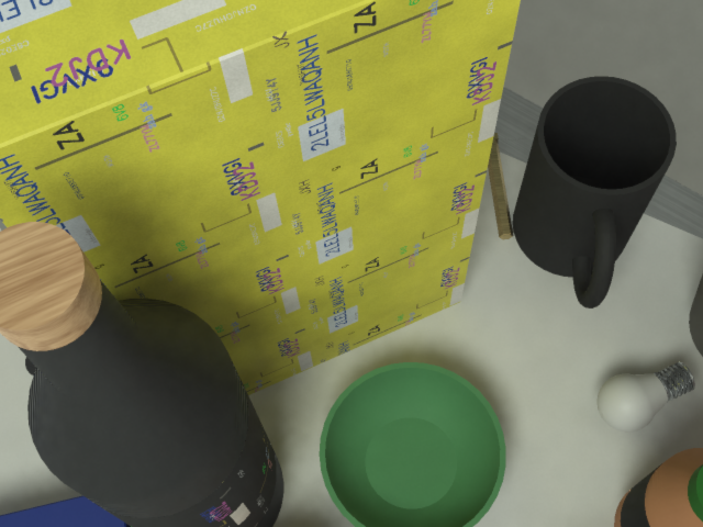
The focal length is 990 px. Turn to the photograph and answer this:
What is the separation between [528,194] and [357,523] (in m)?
0.19

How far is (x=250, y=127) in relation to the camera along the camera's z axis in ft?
1.03

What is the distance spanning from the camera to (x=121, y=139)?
29.0 centimetres

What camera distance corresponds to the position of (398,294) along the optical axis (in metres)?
0.51

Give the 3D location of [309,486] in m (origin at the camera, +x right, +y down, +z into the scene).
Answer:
(-0.023, 0.119, 0.528)

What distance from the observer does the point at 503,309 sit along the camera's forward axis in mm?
565

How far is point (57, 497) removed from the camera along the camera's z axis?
0.53 meters

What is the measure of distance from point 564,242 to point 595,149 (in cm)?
6.4

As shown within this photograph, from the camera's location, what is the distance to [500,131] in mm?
611

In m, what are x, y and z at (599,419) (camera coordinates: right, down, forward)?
(0.134, 0.085, 0.538)

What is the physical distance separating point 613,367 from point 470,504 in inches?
4.53

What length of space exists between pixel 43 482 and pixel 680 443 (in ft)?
1.12

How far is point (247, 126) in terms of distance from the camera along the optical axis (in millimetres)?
313

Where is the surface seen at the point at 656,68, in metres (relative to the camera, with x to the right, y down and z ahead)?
(0.479, -0.307, 1.567)

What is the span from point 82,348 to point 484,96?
175 millimetres

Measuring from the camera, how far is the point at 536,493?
52.4cm

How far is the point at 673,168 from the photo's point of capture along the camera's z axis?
1.50 m
